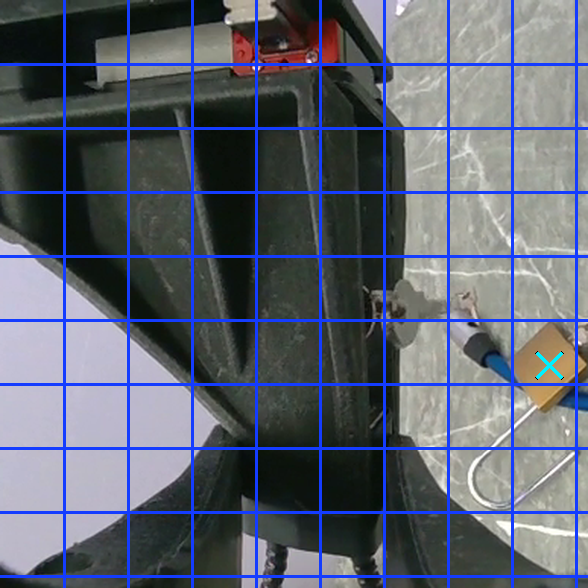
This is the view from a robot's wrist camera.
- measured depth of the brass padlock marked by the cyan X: 461 millimeters
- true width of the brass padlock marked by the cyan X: 46 millimeters
